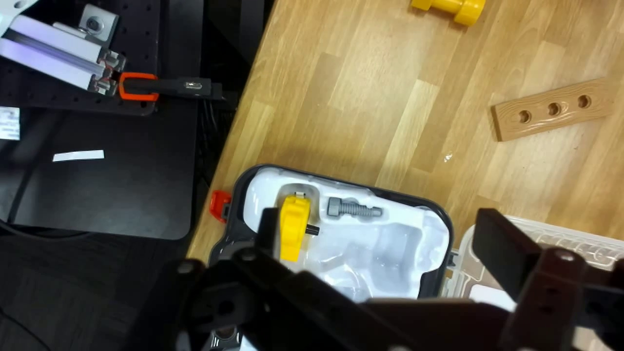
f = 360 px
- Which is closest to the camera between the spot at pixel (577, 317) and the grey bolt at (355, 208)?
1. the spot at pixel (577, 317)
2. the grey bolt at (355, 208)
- 1. the spot at pixel (577, 317)
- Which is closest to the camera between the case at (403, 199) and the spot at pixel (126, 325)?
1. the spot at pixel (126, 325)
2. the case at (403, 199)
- 2. the case at (403, 199)
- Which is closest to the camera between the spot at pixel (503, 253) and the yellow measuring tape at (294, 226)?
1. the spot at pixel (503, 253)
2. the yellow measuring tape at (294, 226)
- 1. the spot at pixel (503, 253)
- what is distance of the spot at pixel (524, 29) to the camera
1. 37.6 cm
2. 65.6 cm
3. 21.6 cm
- 1. 37.6 cm
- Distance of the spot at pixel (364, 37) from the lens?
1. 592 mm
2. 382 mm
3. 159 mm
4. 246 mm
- 2. 382 mm
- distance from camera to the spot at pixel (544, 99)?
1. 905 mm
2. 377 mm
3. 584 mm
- 2. 377 mm
